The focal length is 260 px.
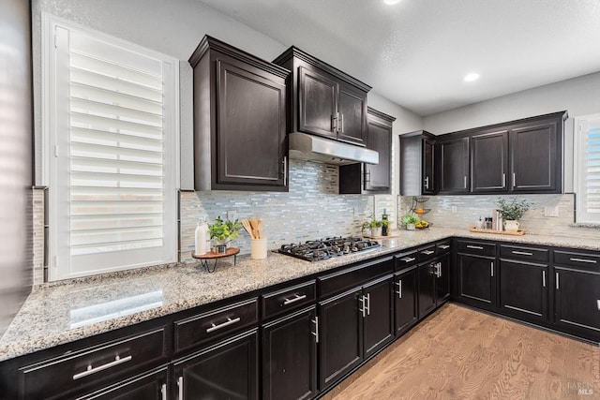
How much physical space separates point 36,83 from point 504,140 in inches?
178

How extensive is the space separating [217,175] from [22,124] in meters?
0.92

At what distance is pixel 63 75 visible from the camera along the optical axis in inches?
56.5

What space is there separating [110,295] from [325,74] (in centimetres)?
219

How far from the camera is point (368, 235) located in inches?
128

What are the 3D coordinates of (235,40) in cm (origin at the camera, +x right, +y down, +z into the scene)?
(-53, -133, 213)

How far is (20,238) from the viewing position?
1.14 meters

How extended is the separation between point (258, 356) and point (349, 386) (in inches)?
37.5

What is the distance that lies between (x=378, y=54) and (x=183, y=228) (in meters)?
2.47

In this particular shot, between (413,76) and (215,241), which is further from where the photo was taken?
(413,76)

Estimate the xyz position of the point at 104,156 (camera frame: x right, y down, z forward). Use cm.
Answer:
(-117, -26, 154)

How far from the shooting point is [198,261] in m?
1.89

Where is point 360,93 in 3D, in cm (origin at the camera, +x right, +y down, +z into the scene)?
(61, -108, 260)

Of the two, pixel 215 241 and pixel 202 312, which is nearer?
pixel 202 312

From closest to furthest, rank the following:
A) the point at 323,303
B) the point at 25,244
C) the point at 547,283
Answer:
the point at 25,244
the point at 323,303
the point at 547,283

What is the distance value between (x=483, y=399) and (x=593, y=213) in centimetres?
270

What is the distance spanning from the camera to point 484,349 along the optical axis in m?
2.42

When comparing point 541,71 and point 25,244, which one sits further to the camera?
point 541,71

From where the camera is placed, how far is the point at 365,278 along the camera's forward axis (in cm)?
214

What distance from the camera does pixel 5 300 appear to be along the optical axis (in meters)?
0.94

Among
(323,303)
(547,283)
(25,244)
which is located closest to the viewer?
(25,244)

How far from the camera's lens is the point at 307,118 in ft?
6.93

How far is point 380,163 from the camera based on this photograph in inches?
121
